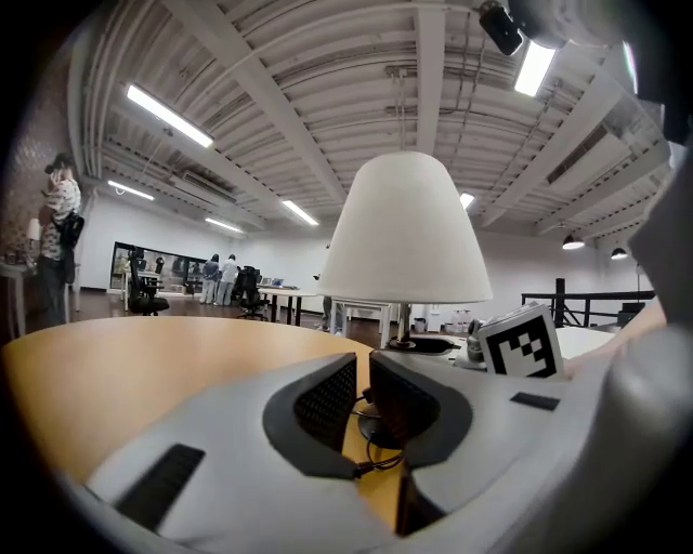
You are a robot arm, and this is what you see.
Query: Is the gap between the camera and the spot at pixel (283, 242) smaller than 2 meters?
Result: nope
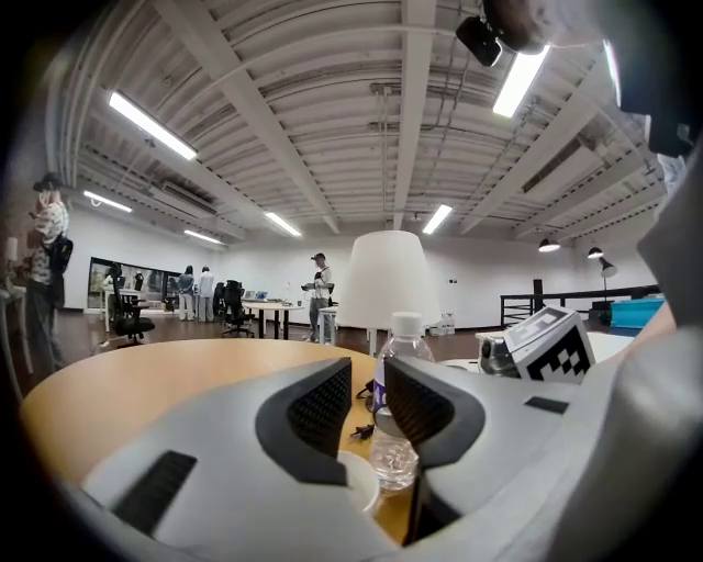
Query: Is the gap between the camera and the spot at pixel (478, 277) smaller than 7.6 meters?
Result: yep
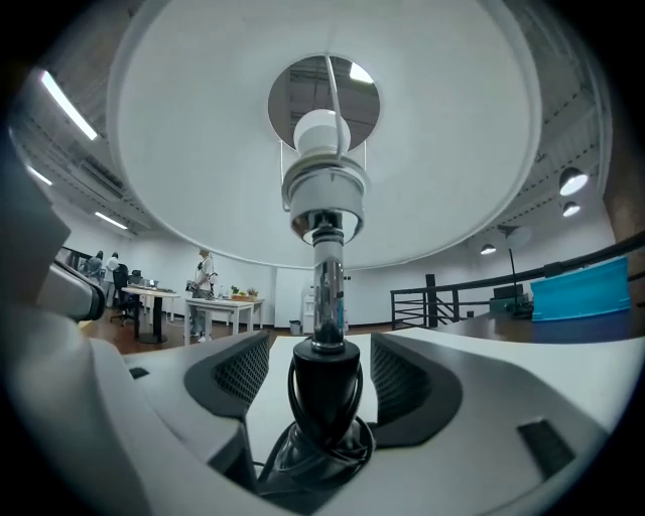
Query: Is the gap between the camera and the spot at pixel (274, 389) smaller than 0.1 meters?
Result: nope
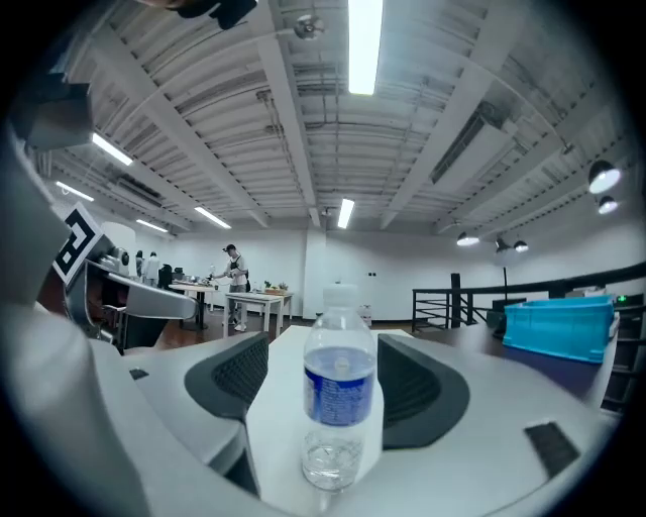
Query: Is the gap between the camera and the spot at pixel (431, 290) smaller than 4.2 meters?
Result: yep
